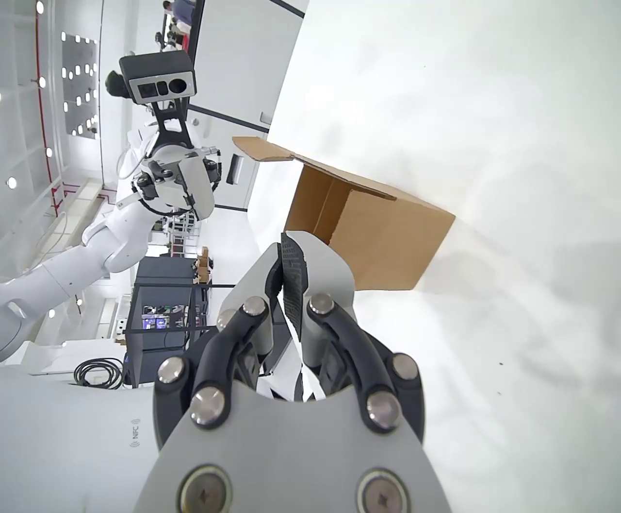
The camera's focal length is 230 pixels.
Question: Camera-to-spot at pixel <288, 244> range, in cm? A rough figure will do. Just the number.
Answer: 11

Question: If you measured straight from the spot at pixel <288, 244> to the spot at pixel <391, 305> with a ruler, what would you get, in cm? A rough figure will do. Just the number.
Answer: 18

Question: i need the depth for the spot at pixel <391, 305>
Give it in cm. A rough figure will do. Just the number.
Answer: 25

Question: Is the camera closer to the spot at pixel <71, 427> than to the spot at pixel <120, 300>?
Answer: yes

Question: Depth ordering question: the spot at pixel <422, 62> in front of the spot at pixel <454, 485> relative to the camera?
Answer: no

Question: How far is the spot at pixel <148, 273> from where the picture was taken, in cm? A rough figure will do. Just the number.
Answer: 441

Question: How far apart, point to point, are the spot at pixel <454, 485> and the spot at pixel <71, 427>, in cm? A rough figure will do. Just the number.
Answer: 47

